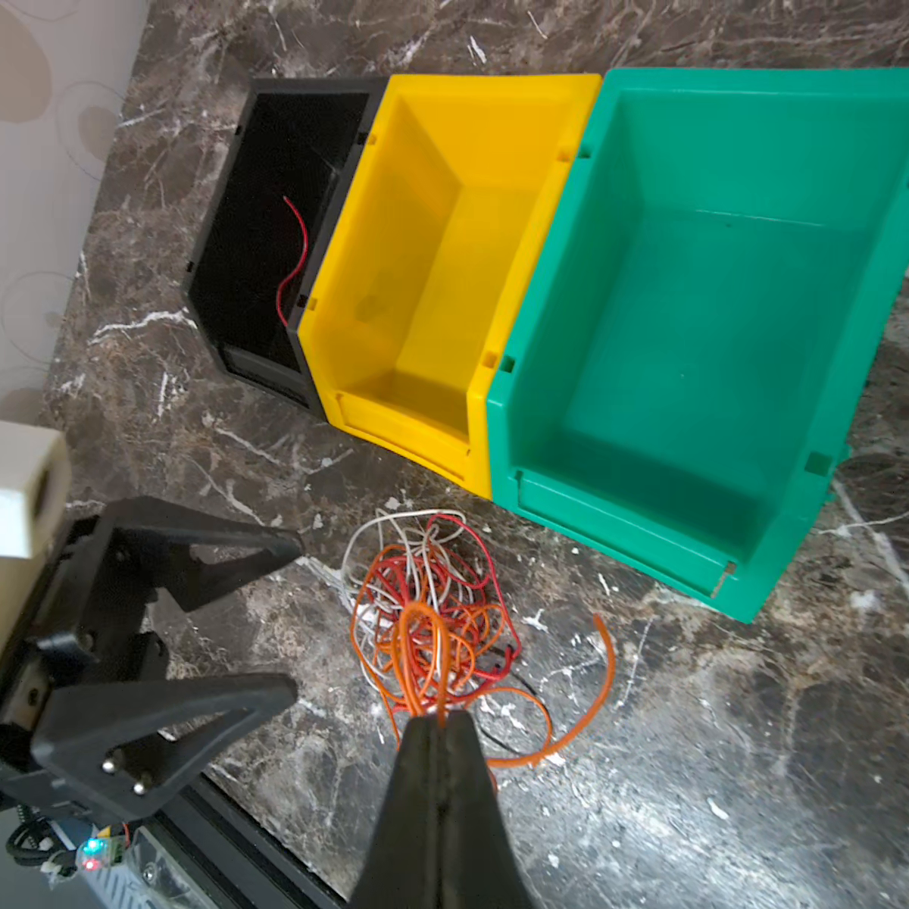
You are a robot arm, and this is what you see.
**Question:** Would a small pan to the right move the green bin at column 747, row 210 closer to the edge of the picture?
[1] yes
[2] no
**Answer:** [2]

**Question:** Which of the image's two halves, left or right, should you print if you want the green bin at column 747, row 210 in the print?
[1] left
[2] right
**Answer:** [2]

